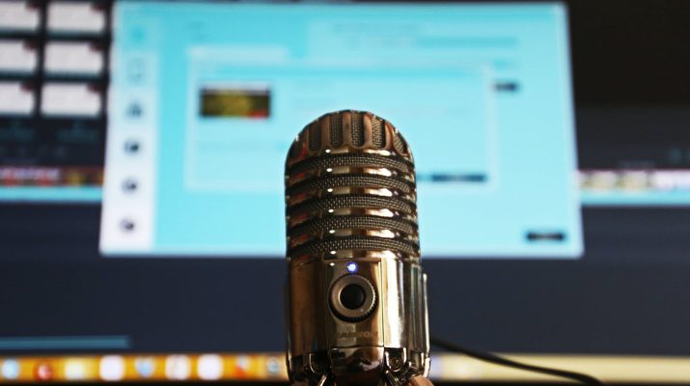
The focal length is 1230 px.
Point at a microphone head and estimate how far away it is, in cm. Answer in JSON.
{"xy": [349, 189], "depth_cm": 45.4}
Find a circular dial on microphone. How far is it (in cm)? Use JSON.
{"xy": [352, 297], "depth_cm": 44.8}
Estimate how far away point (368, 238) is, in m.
0.45
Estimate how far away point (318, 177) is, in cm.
45.8
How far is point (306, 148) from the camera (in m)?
0.46
